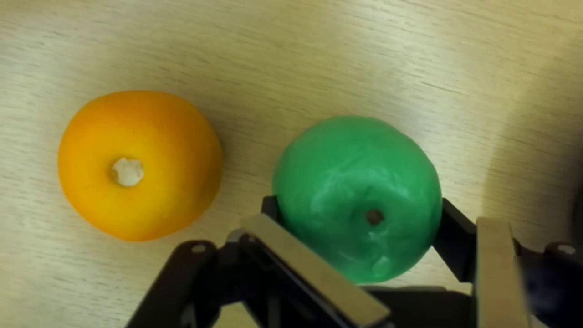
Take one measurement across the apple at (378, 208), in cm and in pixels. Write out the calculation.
Physical span ≈ 7.1 cm
Edges: (294, 140), (428, 249)
Span in the image = √((428 − 294)² + (249 − 140)²) = 173 px
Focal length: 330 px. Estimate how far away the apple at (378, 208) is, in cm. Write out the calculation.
Distance = focal length × physical span ÷ span in the image = 330 × 7.1 ÷ 173 = 13.5 cm
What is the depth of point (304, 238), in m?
0.131
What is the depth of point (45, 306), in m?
0.221
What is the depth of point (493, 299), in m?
0.081
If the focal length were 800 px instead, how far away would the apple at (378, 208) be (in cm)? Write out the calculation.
Distance = focal length × physical span ÷ span in the image = 800 × 7.1 ÷ 173 = 32.8 cm
